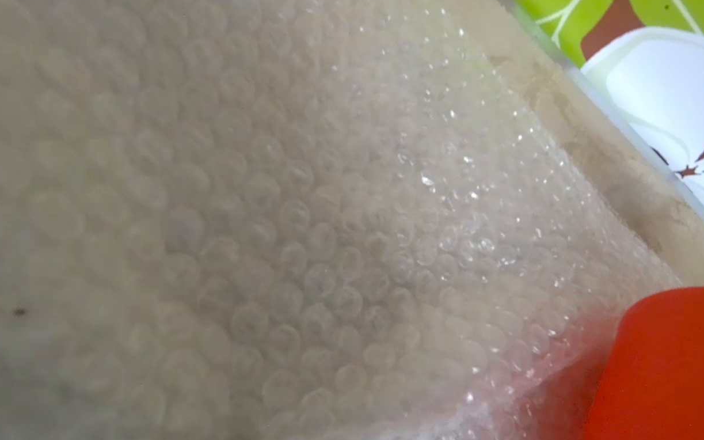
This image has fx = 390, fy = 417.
**Question:** Distance of point column 113, row 211 from camera < 20 cm?
**Answer:** Yes.

**Question:** What distance separates point column 113, row 211 from point column 28, row 257, in cm?
**Answer:** The direct distance between point column 113, row 211 and point column 28, row 257 works out to 2 cm.

**Question:** In this picture, how far from the camera is point column 28, row 257, in cm?
**Answer:** The distance from the camera to point column 28, row 257 is 9 cm.

**Question:** Say the depth of point column 406, row 22. Measure in cm.
**Answer:** The range from the camera to point column 406, row 22 is 14 cm.

**Question:** Work out how far point column 301, row 351 is from the camera's viewpoint. Measure in cm.
**Answer:** The distance between the lens and point column 301, row 351 is 11 cm.

**Question:** farther from camera: point column 16, row 184 than point column 449, row 277?
**Answer:** No.

